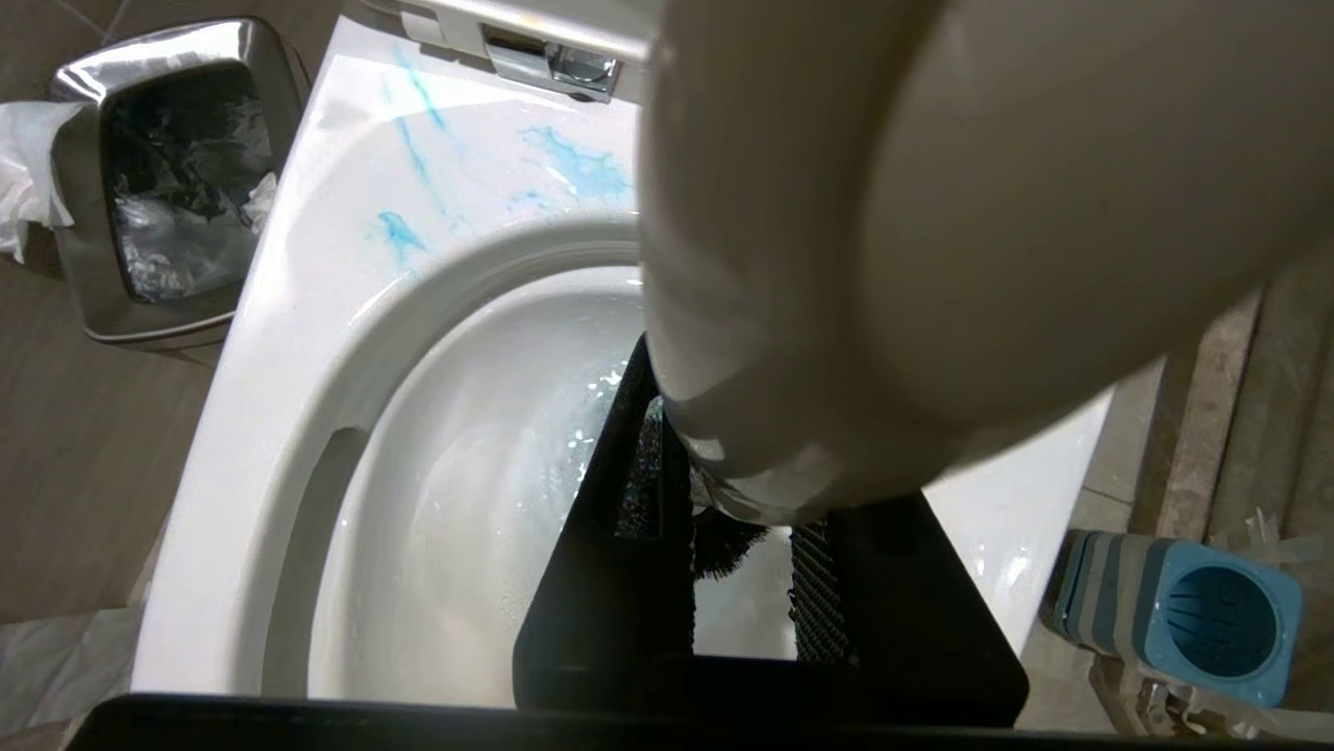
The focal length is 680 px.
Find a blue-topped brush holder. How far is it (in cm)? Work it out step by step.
Position in the image: (1169, 603)
Opposite edges: (1156, 671), (1197, 544)
Apparent size = √((1197 − 1156)² + (671 − 544)²) = 133 px
True size ≈ 10.4 cm
Depth = focal length × true size ÷ apparent size = 680 × 10.4 ÷ 133 = 53.2 cm
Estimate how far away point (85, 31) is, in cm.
51.1
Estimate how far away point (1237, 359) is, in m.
0.662
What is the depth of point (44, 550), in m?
0.606
